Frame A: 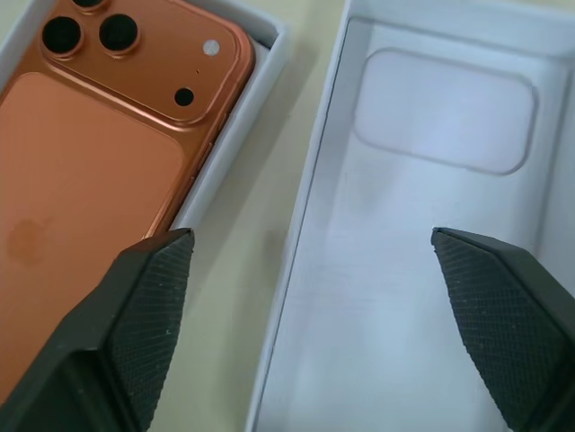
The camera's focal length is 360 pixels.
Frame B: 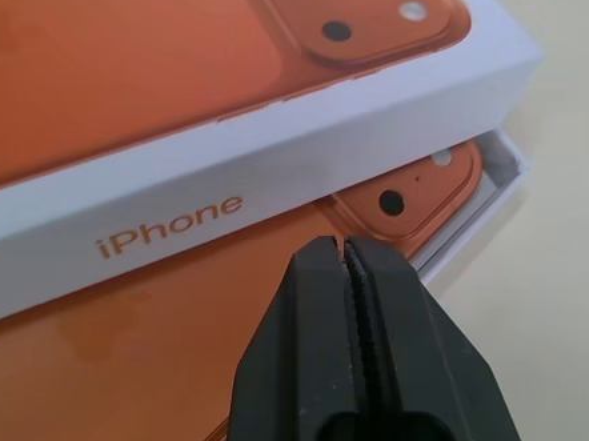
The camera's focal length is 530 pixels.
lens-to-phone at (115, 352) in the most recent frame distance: 4.5 inches
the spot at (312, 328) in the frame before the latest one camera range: 5.9 inches
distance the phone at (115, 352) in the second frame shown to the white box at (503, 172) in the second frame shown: 4.7 inches
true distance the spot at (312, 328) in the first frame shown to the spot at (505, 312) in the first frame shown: 3.6 inches
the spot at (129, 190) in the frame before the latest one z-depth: 5.1 inches
